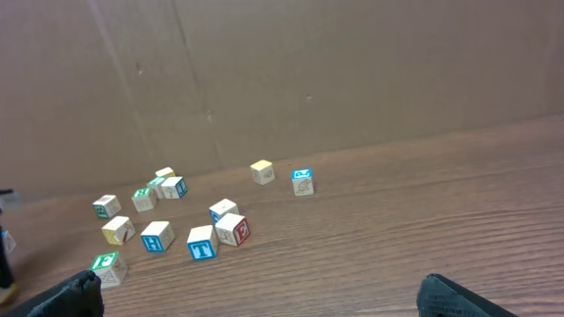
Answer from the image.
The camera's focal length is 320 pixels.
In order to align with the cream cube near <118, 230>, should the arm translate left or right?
Left
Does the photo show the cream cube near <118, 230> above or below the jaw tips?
Above
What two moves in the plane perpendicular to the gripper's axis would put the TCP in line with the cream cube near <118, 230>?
Left by 8.8 inches; down by 7.8 inches
